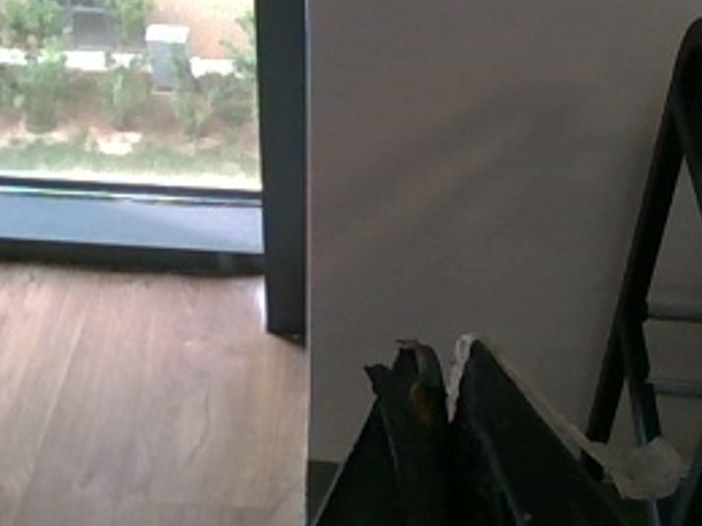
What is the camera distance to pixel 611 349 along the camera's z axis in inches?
24.30

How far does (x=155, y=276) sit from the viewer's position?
1.08m

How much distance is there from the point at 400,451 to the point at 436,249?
1.853ft

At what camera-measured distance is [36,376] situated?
0.99 meters

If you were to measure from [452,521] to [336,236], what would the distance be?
565 millimetres

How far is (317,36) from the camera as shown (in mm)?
553

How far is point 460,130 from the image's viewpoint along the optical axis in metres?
0.58

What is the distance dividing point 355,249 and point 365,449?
1.866ft

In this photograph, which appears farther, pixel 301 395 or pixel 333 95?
pixel 301 395

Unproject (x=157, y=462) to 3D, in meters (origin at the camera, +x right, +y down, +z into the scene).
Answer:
(-0.162, 0.166, 0.924)

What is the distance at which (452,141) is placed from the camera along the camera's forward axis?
0.59 metres

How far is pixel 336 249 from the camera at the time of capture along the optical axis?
652 millimetres

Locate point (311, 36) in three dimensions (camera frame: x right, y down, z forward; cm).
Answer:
(-2.0, -11.8, 55.3)

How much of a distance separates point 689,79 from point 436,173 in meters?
0.17

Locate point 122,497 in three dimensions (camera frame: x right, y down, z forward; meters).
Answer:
(-0.186, 0.190, 0.899)

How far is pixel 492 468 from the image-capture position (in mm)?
80

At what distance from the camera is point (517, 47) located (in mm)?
545

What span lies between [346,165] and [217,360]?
1.439 feet

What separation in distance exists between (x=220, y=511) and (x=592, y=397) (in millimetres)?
332
